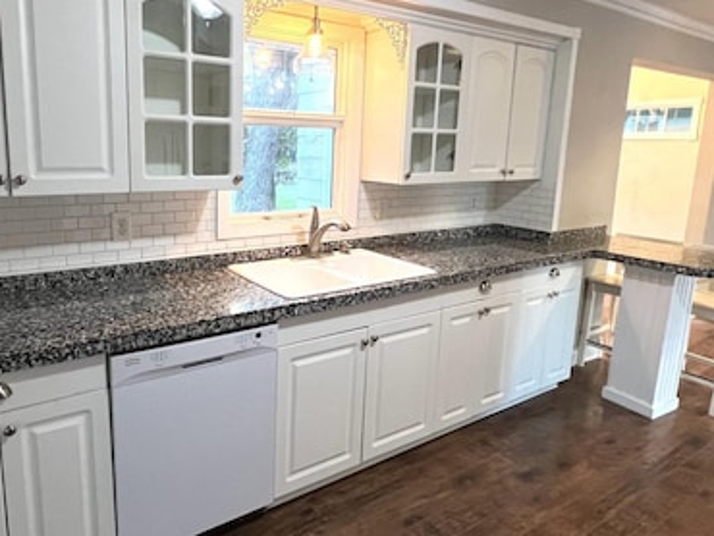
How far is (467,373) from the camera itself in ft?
8.93

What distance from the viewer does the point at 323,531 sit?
2.07 metres

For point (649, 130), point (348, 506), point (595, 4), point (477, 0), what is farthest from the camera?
point (649, 130)

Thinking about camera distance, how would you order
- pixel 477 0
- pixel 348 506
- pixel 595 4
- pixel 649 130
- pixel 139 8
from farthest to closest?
pixel 649 130
pixel 595 4
pixel 477 0
pixel 348 506
pixel 139 8

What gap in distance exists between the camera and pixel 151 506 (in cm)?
169

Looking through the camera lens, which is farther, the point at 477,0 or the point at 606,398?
the point at 606,398

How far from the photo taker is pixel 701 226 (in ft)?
16.6

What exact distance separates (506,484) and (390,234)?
52.3 inches

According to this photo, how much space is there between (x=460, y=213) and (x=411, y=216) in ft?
1.42

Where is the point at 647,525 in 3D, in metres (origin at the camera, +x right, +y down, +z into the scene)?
(1.12, 1.01, 2.35)

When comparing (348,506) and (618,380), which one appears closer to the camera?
(348,506)

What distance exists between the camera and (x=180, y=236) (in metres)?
2.14

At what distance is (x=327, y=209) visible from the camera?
274 cm

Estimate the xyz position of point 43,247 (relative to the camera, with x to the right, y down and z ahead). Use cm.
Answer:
(-117, -8, 179)

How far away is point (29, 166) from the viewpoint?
4.86 feet

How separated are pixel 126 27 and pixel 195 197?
0.75m

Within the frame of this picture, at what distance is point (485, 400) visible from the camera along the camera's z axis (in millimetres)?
2881

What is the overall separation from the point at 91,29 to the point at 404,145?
1.50 metres

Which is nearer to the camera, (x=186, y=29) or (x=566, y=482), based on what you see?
(x=186, y=29)

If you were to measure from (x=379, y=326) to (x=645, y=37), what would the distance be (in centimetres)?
299

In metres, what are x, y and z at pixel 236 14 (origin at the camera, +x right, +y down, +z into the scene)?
(-0.45, -0.93, 1.80)

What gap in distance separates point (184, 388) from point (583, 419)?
2342 millimetres

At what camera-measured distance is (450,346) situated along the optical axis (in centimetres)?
258
